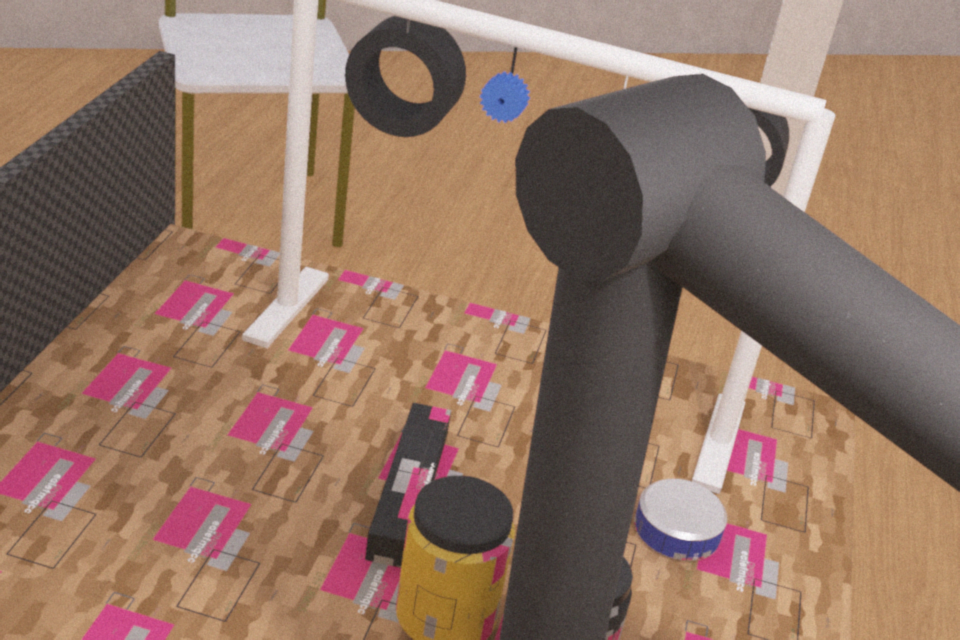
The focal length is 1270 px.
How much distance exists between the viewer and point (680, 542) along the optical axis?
1.187 meters

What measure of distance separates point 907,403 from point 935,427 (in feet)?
0.059

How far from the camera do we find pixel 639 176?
1.996ft

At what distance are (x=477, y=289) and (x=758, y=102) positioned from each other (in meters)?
2.058

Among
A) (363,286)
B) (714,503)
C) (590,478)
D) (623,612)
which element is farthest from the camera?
(363,286)

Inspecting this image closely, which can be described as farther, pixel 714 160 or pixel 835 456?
pixel 835 456

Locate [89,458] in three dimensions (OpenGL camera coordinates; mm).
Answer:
(-372, -132, -1210)

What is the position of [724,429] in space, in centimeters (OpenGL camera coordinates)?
(25.7, -11.5, -133.2)

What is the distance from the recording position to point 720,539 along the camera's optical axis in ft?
3.974

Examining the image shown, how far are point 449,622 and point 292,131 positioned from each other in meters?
0.550

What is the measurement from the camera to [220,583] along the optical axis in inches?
43.40

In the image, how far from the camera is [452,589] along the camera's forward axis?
1.026m

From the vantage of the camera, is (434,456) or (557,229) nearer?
(557,229)

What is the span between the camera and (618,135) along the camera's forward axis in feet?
2.005

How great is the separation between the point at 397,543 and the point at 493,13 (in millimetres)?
3506

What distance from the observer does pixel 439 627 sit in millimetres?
1052

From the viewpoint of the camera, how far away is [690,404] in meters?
1.414
